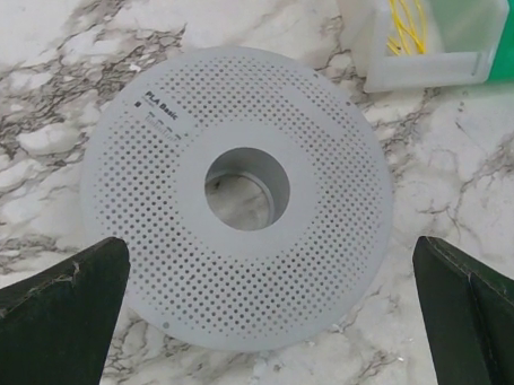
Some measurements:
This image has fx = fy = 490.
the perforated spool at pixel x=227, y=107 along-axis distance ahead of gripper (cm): 16.4
